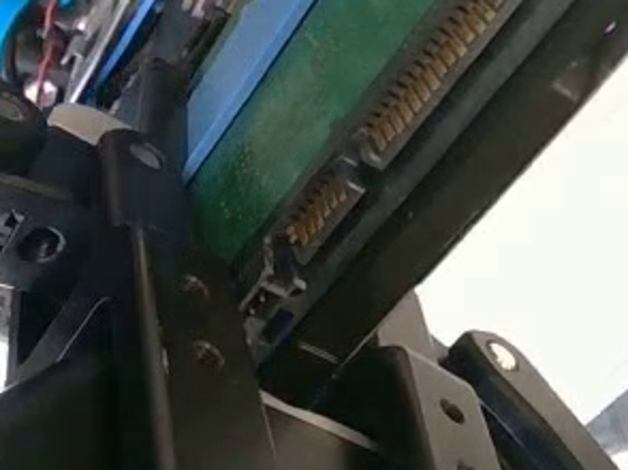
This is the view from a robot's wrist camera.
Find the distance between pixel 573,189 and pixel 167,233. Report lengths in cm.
34.6 centimeters
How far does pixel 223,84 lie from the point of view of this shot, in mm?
134 millimeters
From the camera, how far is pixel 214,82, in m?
0.138 meters
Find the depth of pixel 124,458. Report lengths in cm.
7.5 centimeters
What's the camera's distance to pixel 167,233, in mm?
99 millimeters
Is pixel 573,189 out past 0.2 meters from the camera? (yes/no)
Yes
